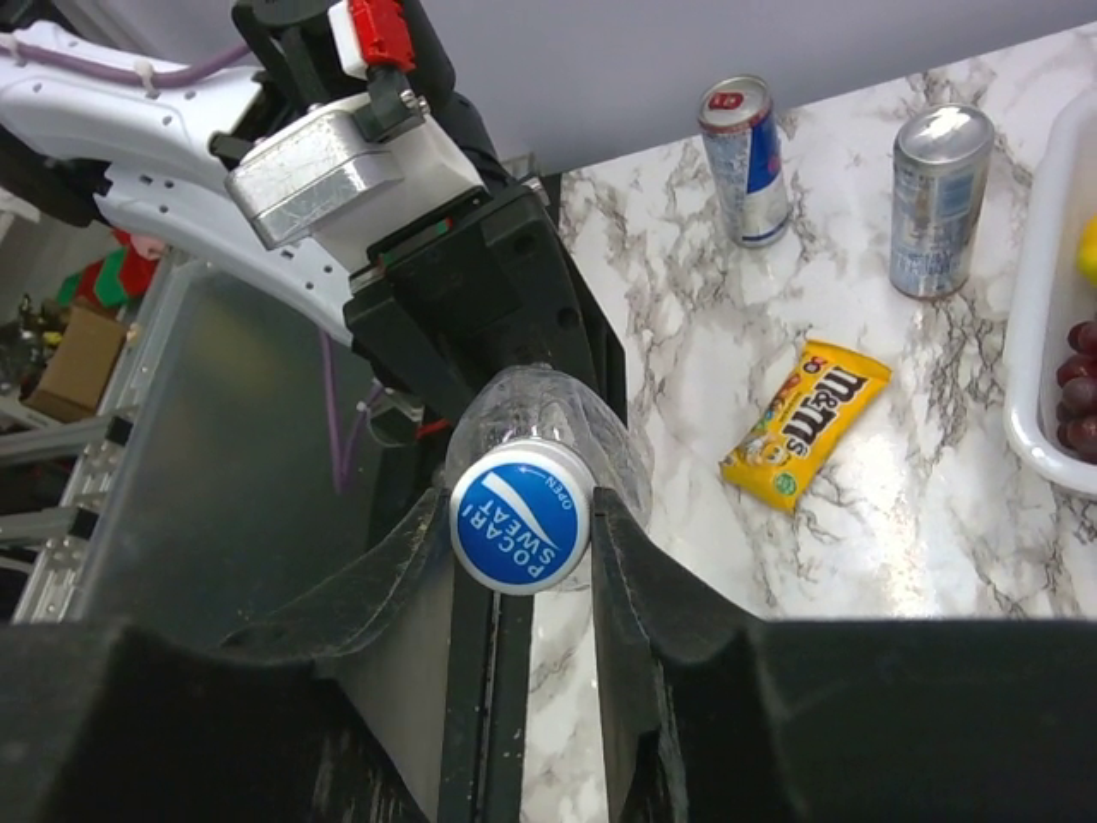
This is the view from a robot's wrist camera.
Quick one: in the image, is the yellow candy packet right of the bottle or left of it?
=> right
Up or down in the image: which way must the yellow candy packet move to reach the cap near column 520, row 506?
=> down
As the image shows it, is the yellow candy packet left or right of the cap near column 520, row 506?
=> right
